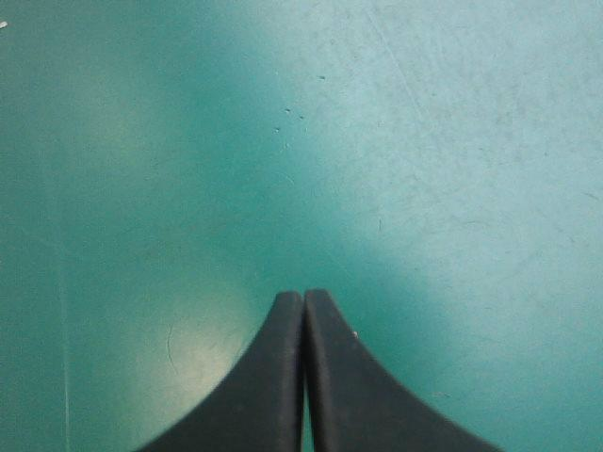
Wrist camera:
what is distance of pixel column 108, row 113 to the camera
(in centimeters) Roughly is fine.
31 cm.
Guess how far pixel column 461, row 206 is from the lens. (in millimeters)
263 mm.
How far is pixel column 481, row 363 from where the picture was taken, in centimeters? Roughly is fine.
25 cm.
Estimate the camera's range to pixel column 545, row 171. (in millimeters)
258 mm.
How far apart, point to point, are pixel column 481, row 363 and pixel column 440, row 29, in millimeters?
192 mm.
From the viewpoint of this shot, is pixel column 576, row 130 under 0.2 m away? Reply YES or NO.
NO.
